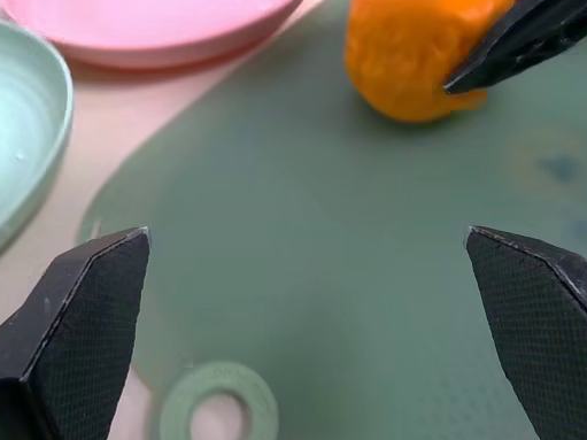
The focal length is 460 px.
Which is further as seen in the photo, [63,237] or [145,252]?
[63,237]

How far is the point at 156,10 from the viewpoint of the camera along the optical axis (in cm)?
27.2

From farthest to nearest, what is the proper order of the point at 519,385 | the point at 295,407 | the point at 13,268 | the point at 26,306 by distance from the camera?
1. the point at 13,268
2. the point at 295,407
3. the point at 519,385
4. the point at 26,306

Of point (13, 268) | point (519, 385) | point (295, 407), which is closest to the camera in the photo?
point (519, 385)

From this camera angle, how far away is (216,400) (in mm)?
138

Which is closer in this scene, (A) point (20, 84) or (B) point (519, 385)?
(B) point (519, 385)

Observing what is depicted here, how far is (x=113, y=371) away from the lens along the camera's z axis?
0.253ft

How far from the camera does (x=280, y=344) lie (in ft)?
0.485

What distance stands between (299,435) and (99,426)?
0.247 feet

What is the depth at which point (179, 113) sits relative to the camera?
218 millimetres

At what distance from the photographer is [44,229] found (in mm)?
176

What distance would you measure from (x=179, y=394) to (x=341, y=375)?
0.050 meters

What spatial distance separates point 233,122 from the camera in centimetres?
21.4

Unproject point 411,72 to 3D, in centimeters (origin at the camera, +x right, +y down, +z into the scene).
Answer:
(4.6, -5.8, 17.8)

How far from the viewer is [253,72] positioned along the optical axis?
0.778ft

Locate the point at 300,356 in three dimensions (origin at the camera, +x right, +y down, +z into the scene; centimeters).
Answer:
(0.2, 4.3, 14.5)

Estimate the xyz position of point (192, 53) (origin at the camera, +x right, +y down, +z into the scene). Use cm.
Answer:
(-5.2, -8.6, 22.7)

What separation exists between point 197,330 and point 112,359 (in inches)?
2.94

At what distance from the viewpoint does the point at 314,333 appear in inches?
5.90

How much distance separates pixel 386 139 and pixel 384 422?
0.389ft

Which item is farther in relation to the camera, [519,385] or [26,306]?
[519,385]

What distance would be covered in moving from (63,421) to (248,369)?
86mm

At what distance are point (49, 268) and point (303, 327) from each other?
9.3 centimetres
